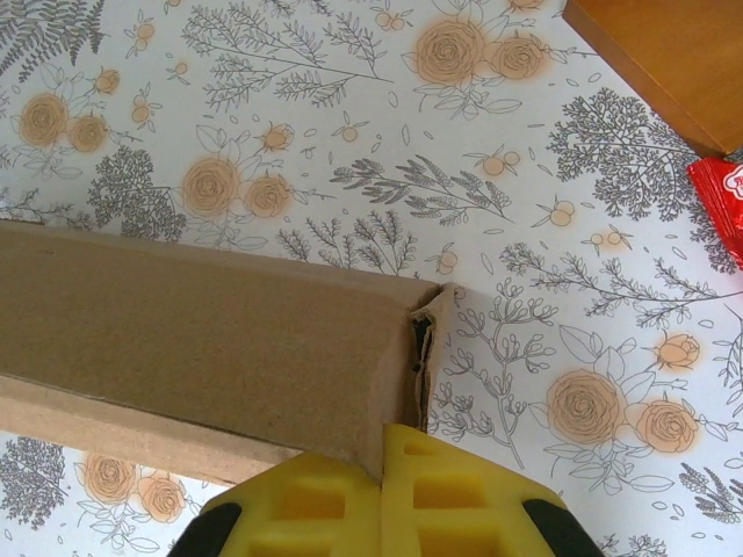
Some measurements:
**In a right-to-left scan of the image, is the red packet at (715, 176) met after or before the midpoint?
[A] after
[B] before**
B

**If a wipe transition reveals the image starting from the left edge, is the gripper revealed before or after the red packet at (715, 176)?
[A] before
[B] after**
A

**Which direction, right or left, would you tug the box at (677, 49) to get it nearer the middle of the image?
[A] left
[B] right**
A

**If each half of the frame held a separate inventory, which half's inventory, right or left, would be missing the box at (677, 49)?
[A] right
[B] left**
B

